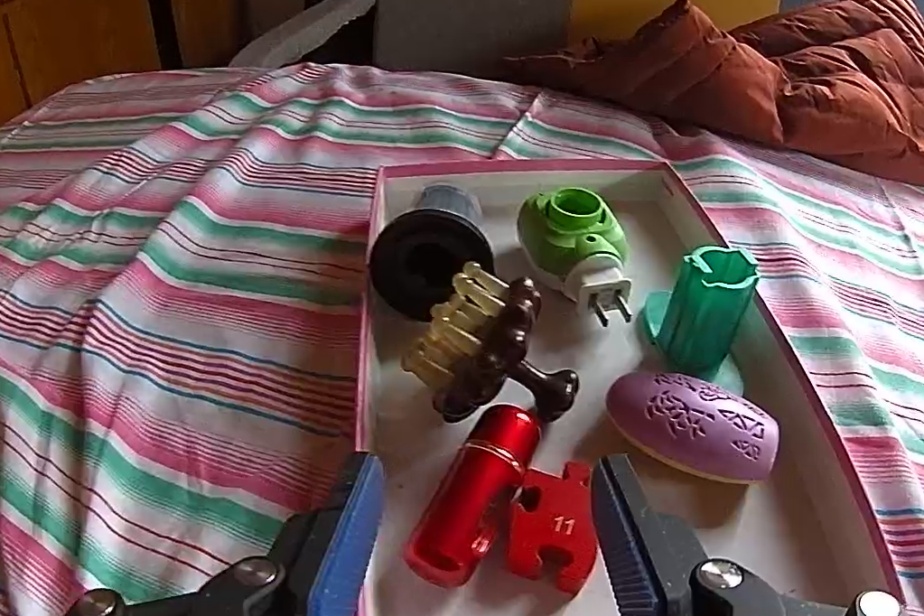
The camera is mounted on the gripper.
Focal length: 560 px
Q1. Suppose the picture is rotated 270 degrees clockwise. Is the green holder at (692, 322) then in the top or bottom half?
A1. top

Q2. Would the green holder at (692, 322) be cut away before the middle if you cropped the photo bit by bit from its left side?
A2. no

